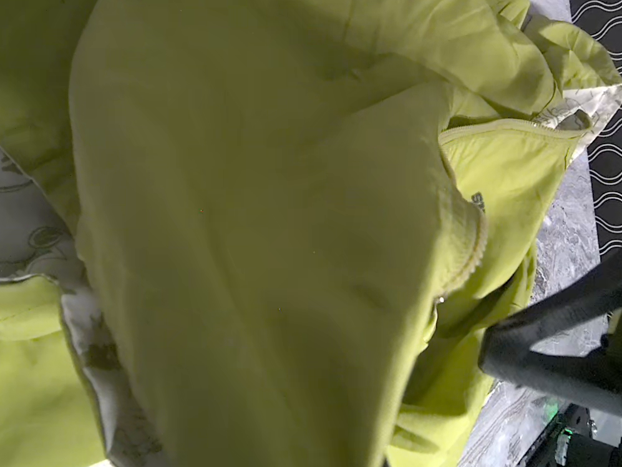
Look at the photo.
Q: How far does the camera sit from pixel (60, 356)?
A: 23.0 centimetres
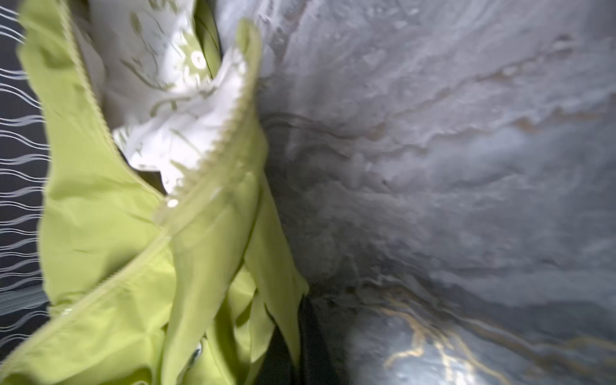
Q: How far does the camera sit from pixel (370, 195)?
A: 10.7 centimetres
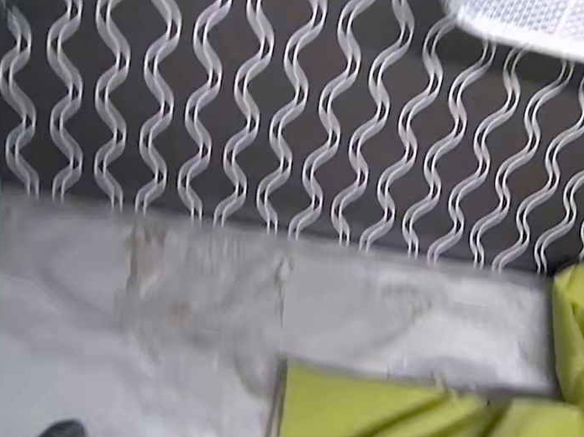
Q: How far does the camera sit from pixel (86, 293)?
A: 53.0 centimetres
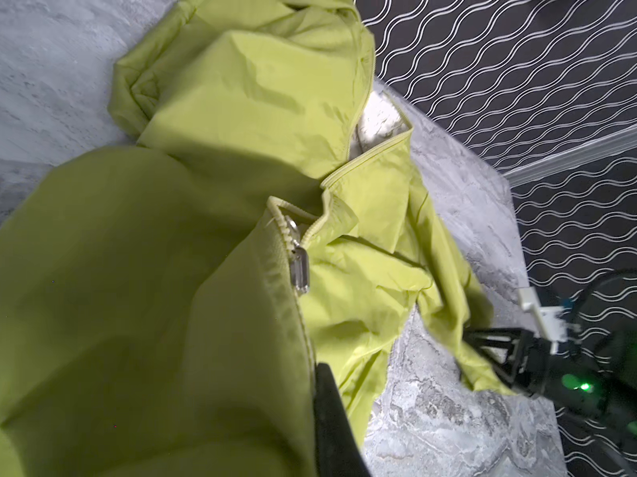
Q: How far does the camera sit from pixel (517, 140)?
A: 68.9 centimetres
